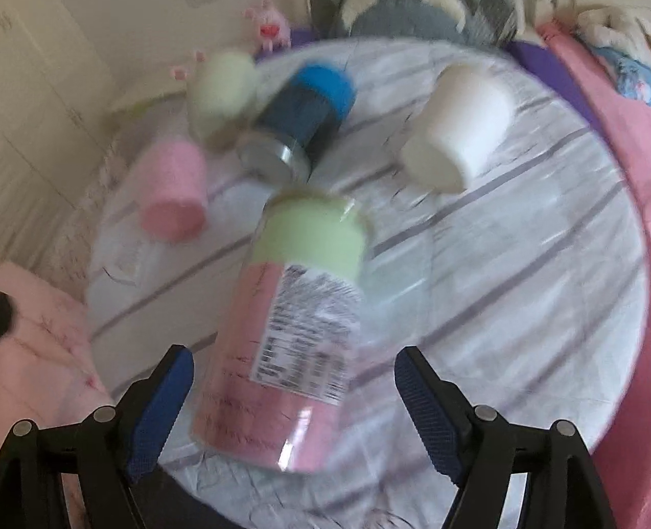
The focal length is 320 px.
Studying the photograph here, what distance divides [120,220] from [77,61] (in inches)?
73.99

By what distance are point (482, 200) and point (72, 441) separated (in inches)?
10.42

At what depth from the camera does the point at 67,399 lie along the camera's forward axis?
1.408 ft

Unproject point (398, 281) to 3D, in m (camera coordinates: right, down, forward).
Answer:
(0.047, 0.011, 0.199)

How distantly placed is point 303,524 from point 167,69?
5.918 ft

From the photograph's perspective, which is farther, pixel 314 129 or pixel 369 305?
pixel 314 129

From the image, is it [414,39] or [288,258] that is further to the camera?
[414,39]

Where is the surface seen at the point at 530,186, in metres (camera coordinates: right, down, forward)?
(0.169, -0.063, 0.212)

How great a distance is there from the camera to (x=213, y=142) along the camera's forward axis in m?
0.275

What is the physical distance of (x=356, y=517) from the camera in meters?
0.133

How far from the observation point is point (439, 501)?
12.7 centimetres

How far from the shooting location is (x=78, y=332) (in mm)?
559

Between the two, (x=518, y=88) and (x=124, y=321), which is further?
(x=518, y=88)

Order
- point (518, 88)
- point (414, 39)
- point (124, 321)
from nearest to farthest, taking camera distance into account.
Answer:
point (124, 321) < point (518, 88) < point (414, 39)

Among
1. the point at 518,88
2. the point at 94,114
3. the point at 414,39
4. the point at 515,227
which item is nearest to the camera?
the point at 515,227

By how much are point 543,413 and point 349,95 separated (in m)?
0.280

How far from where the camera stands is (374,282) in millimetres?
202

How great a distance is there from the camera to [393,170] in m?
0.247

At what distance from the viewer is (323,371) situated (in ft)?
0.425

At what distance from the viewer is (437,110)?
0.650 ft

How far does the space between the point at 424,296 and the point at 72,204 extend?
1990 millimetres

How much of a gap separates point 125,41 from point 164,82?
53.7cm

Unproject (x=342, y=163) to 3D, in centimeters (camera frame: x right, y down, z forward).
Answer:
(1.6, -8.6, 26.3)
